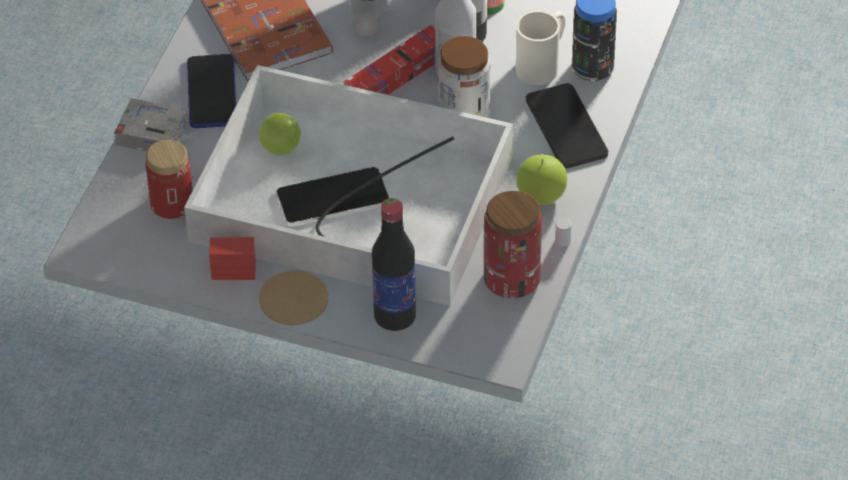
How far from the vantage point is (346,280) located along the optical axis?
13.828 ft

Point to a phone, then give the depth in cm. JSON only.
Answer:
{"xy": [566, 125], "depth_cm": 440.0}

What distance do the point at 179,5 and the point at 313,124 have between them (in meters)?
1.468

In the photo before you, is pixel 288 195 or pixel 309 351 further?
pixel 309 351

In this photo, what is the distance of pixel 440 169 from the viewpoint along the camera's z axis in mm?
4351

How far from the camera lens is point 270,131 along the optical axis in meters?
4.331

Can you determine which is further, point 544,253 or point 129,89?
point 129,89

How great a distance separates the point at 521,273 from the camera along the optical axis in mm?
4143

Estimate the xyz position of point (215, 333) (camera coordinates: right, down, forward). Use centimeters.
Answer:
(-37.4, 16.8, 526.3)

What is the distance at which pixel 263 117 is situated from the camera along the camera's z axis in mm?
4425

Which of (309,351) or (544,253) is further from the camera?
(309,351)

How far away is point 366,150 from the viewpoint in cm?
437.8

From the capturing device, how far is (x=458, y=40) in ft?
14.261

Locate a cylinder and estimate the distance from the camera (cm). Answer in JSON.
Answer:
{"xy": [563, 232], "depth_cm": 422.8}

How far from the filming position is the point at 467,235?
4183 millimetres

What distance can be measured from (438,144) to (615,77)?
13.03 inches

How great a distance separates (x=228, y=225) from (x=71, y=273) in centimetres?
23.9

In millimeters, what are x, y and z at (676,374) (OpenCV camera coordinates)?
(446, 238, 5190)

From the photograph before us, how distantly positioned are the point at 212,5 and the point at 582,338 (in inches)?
41.85
